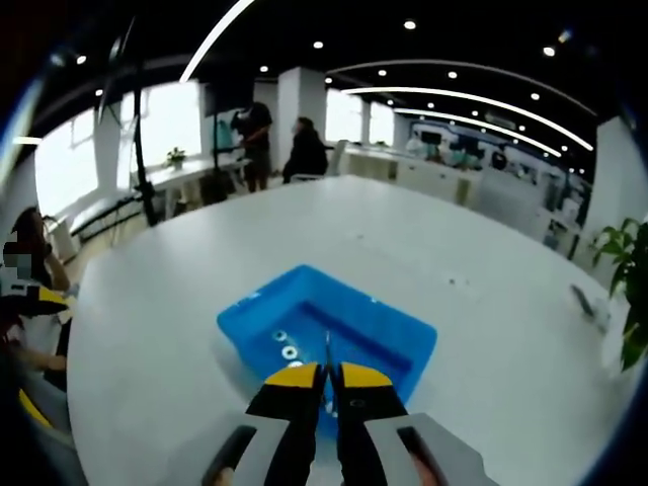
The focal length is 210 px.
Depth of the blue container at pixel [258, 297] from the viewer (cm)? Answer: 21.2cm
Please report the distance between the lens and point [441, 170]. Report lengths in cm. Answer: 203.3cm
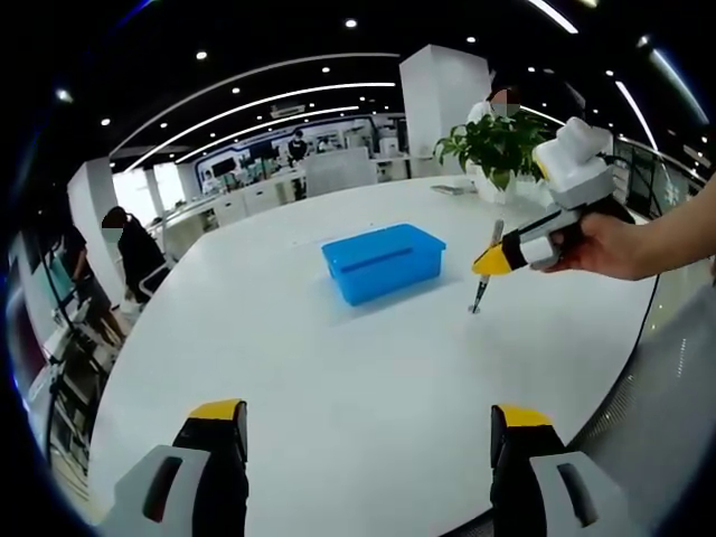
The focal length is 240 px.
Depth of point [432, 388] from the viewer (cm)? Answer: 21.5cm
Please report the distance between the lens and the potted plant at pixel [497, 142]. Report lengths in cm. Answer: 50.5cm
